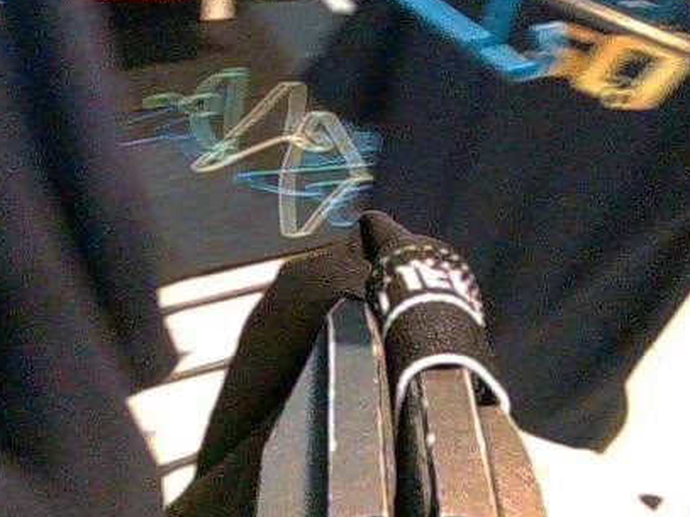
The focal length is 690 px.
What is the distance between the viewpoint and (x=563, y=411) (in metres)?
0.87

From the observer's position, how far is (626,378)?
2.727 ft

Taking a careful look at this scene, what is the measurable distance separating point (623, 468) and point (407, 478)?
108.8 centimetres

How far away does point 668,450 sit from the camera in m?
1.07

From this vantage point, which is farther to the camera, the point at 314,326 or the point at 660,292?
the point at 660,292

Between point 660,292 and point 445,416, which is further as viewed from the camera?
point 660,292

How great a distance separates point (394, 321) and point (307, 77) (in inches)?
22.43

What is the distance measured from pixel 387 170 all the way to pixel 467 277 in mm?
538

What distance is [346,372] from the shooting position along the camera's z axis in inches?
3.15

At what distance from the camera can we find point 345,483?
6.6 centimetres

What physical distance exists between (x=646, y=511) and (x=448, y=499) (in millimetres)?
1080

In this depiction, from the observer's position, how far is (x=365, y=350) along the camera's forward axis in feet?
0.28

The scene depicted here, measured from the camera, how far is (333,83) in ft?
2.02

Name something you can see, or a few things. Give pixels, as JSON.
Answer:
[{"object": "black garment", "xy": [299, 322]}]

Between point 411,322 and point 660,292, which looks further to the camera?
point 660,292

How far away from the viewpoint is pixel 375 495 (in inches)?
2.57

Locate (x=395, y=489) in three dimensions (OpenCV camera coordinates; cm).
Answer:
(0.5, 2.3, 7.1)

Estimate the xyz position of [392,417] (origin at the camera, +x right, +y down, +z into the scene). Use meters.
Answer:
(0.005, 0.018, 0.077)
